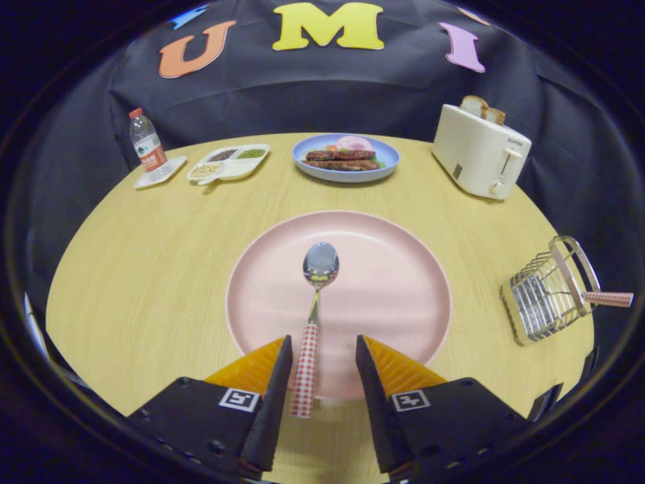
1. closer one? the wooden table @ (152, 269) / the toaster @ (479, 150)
The wooden table
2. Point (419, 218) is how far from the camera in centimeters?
~28.5 cm
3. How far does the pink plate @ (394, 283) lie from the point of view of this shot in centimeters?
~20.2 cm
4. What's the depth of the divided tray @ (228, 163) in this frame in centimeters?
~37.4 cm
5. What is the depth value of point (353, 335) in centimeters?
~16.6 cm
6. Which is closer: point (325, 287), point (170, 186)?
Point (325, 287)
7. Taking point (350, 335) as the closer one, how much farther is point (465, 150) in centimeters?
~12.3 cm
